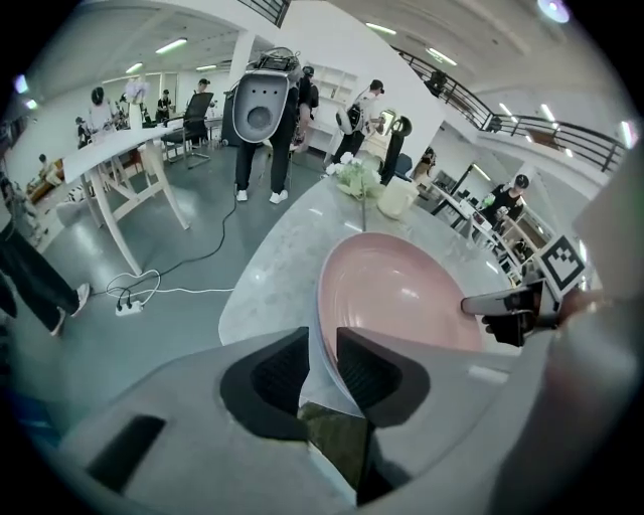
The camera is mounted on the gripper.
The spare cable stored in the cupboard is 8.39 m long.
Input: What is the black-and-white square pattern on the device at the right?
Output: A fiducial marker
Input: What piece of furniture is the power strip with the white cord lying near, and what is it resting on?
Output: Near a table, on the floor
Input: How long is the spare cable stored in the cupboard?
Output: 8.39 m
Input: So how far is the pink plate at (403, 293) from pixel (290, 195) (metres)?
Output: Around 1.72 meters
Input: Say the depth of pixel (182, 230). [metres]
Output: Around 0.94 meters
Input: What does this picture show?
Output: A fisheye view from a gripper at a table with tableware on it, in a large bright room where several people are standing or working.
